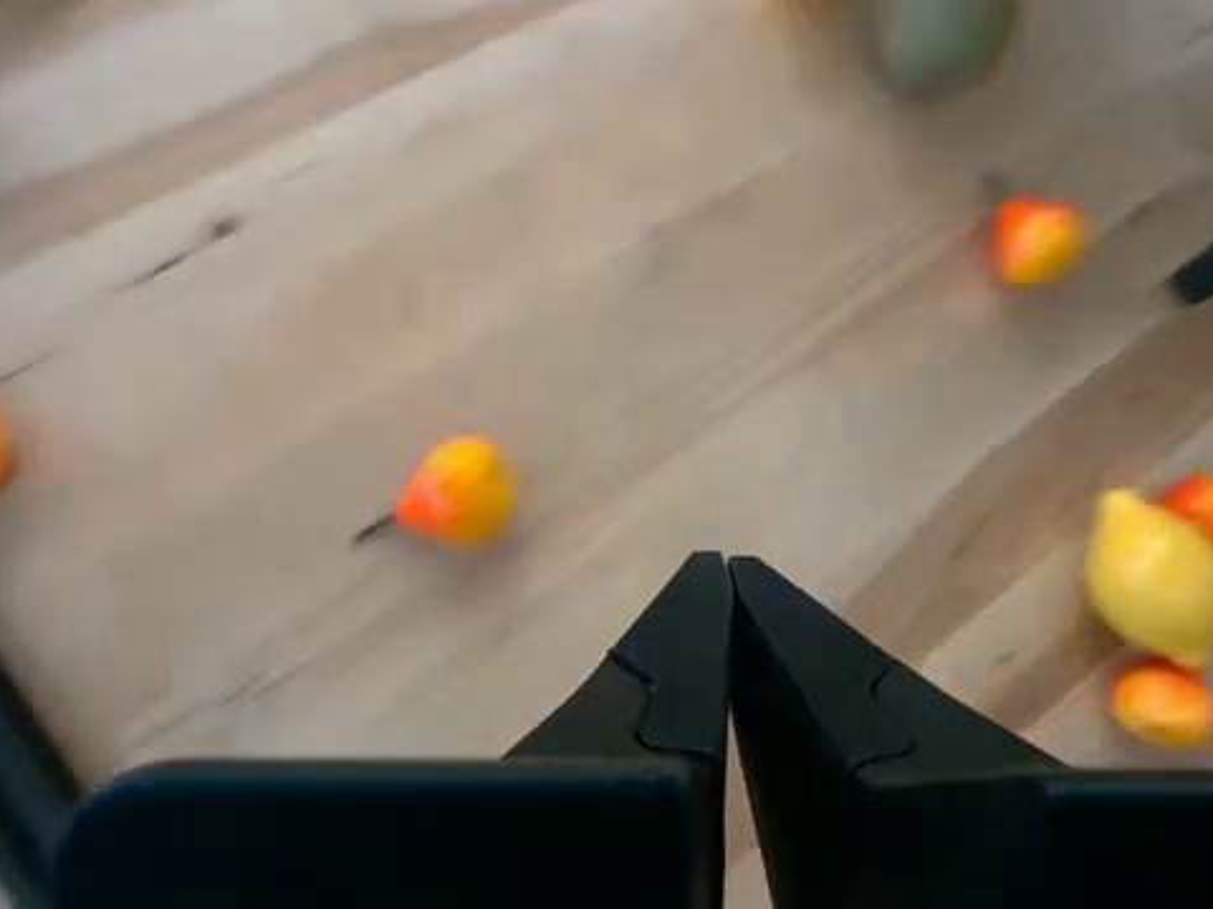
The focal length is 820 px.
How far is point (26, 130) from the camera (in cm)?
25.1
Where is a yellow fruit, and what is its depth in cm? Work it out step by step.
Position in the image: (1153, 564)
Edges: (1122, 638), (1186, 524)
Size in the image = sqrt((1186 - 1122)**2 + (638 - 524)**2) = 131 px
Actual size ~ 4.5 cm
Distance = focal length * actual size / size in the image = 820 * 4.5 / 131 = 28.2 cm
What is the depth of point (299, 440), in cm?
25.6
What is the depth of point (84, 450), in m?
0.24
